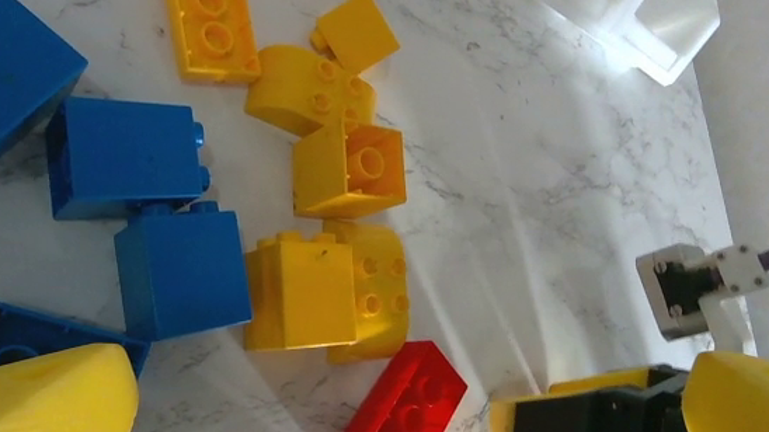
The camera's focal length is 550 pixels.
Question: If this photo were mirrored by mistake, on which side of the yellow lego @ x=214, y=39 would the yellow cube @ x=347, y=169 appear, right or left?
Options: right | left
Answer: left

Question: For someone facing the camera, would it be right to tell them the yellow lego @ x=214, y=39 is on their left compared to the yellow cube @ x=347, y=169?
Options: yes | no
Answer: no

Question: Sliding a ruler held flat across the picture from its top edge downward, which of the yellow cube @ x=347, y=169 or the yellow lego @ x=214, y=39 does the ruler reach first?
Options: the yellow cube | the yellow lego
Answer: the yellow lego

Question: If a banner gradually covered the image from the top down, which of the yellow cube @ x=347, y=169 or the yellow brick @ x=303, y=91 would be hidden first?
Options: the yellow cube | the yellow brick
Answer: the yellow brick

